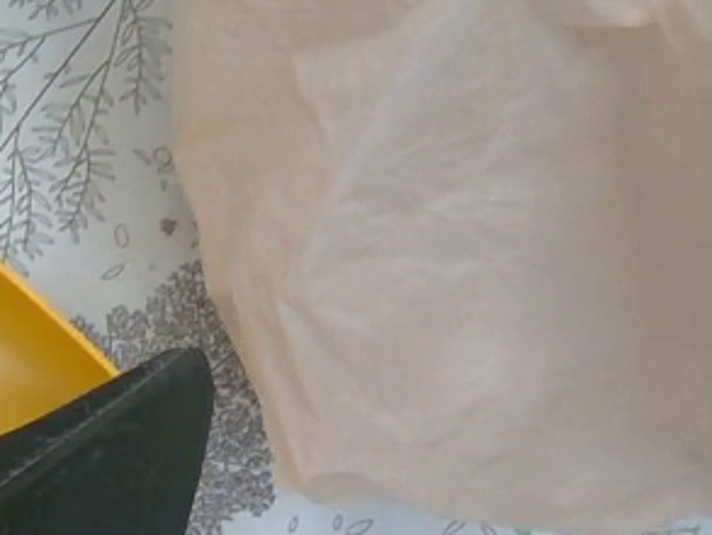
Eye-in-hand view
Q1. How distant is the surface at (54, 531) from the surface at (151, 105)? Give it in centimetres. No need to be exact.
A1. 25 centimetres

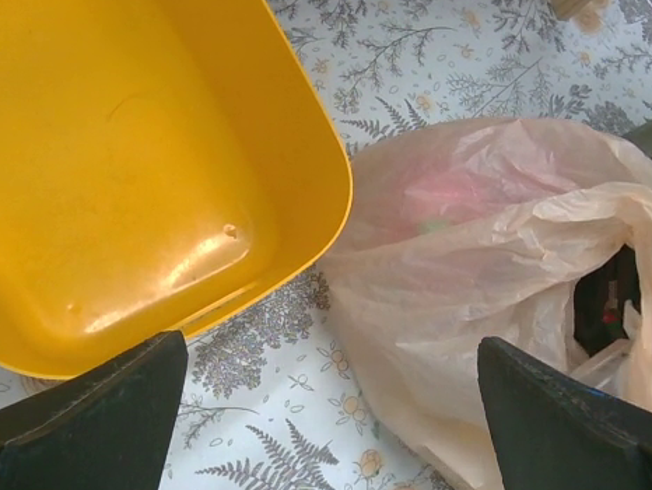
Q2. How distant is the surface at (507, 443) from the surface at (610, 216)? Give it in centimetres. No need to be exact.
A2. 20 centimetres

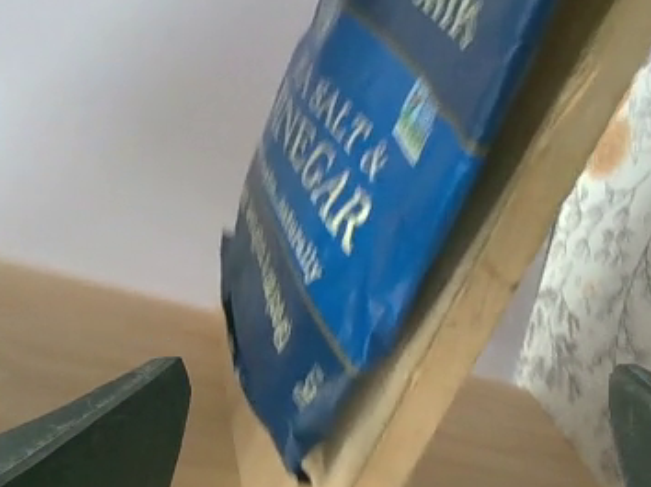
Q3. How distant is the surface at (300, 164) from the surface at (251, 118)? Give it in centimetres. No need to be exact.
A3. 24 centimetres

